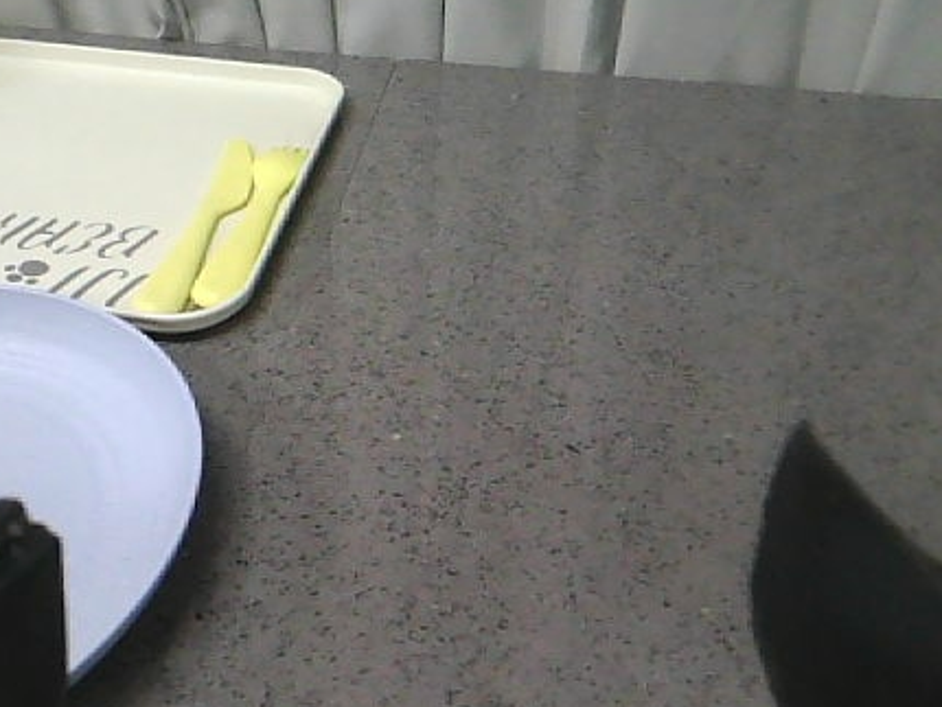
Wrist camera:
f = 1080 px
finger-to-yellow plastic fork at column 233, row 263 gap:
15 inches
